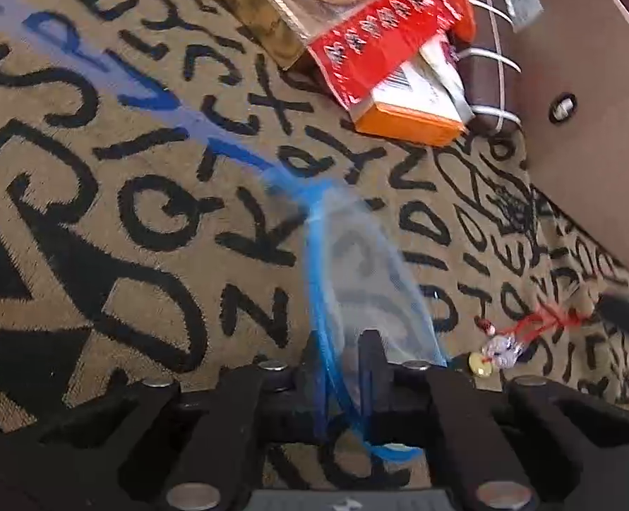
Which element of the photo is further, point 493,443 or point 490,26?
point 490,26

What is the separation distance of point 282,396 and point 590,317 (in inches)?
10.79

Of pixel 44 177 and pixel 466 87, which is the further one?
pixel 466 87

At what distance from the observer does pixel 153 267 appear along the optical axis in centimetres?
14.9

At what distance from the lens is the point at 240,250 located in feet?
0.567

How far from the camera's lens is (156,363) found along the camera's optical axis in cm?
13.4

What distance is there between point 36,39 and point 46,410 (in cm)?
12.8

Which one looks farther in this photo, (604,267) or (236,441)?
(604,267)

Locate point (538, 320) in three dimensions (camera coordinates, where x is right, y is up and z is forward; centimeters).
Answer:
(12.6, -3.9, 27.8)

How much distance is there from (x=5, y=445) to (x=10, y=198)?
3.44 inches

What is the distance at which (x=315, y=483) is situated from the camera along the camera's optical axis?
0.466ft

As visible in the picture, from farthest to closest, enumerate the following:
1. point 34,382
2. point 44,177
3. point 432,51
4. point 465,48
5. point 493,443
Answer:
1. point 465,48
2. point 432,51
3. point 44,177
4. point 34,382
5. point 493,443

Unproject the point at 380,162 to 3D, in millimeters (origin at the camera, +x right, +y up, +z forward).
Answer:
(31, 44, 248)

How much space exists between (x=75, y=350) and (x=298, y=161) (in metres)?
0.124

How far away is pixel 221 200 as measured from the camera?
7.04 inches

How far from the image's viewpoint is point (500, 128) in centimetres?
33.3

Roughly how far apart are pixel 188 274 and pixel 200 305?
0.41 inches

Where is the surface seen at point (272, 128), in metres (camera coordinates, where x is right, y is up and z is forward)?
(-0.018, 0.053, 0.214)

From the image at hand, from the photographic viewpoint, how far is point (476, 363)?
219 millimetres

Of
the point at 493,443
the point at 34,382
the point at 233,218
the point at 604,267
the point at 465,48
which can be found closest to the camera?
the point at 493,443

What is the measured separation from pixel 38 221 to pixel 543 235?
11.96 inches

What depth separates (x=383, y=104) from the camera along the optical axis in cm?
24.3

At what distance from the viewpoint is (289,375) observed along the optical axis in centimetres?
10.9
